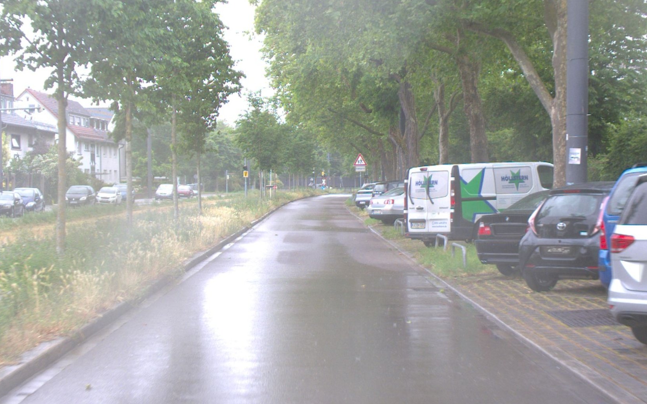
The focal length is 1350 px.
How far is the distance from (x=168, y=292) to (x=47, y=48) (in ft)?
12.1

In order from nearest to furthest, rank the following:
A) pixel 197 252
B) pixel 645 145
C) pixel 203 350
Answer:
1. pixel 203 350
2. pixel 197 252
3. pixel 645 145

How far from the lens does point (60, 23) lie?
16.6 m

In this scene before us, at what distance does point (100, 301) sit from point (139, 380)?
4.12 metres

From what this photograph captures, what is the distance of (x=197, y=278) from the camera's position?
21194 mm

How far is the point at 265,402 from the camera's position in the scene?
9.22 meters

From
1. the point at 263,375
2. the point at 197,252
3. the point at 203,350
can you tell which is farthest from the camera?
the point at 197,252

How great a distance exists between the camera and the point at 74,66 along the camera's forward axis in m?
17.1

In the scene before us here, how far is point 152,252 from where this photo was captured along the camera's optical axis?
1945cm

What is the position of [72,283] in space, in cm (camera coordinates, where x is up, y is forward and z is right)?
(-92, 1513, -283)

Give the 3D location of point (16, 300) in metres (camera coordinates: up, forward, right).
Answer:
(-0.94, 12.86, -2.94)

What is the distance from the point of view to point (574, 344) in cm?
1267

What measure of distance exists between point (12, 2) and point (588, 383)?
32.8 ft

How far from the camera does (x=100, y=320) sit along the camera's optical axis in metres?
13.1

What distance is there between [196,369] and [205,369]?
0.19 meters

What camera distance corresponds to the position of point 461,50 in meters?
40.2

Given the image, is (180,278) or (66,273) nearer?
(66,273)

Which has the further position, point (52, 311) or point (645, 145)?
point (645, 145)

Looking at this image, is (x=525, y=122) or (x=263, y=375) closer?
(x=263, y=375)

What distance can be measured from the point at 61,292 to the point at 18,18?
3929mm

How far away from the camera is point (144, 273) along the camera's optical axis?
58.2ft

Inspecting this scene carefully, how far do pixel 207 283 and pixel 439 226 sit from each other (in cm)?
1110

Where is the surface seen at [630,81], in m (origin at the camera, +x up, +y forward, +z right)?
(4.25, 48.05, 10.91)
